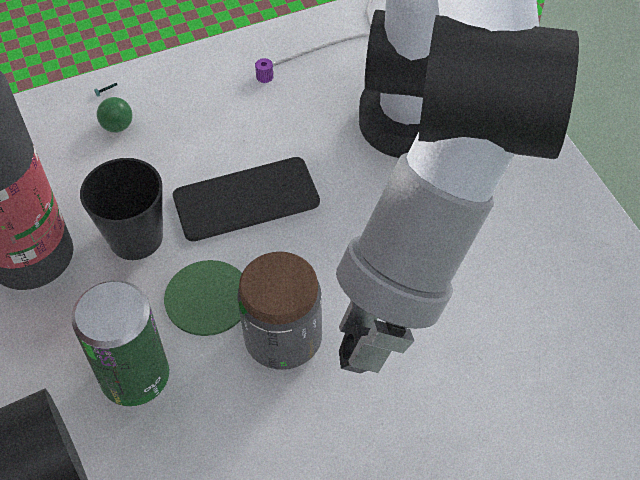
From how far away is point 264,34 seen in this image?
3.763 feet

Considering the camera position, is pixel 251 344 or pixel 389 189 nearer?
pixel 389 189

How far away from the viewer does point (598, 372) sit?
87.7 cm

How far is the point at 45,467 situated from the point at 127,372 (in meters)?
0.376

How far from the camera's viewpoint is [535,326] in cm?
90.6

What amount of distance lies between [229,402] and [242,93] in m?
0.395

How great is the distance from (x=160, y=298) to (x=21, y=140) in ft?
0.706

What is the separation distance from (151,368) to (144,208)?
8.36 inches

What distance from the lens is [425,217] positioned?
24.63 inches

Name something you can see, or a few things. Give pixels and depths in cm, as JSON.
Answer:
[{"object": "phone", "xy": [245, 198], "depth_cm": 99.0}, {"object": "ball", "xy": [114, 114], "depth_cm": 102.7}]

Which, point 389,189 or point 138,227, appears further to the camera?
point 138,227

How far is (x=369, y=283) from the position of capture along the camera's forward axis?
0.650 meters

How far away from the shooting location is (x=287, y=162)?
101.8 cm

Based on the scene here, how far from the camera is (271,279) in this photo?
2.701 feet

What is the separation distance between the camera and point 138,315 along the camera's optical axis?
2.551ft

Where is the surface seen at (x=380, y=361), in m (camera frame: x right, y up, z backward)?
(0.045, -0.091, -0.691)

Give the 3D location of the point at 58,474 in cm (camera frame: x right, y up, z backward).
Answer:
(-12.2, -10.9, -43.2)
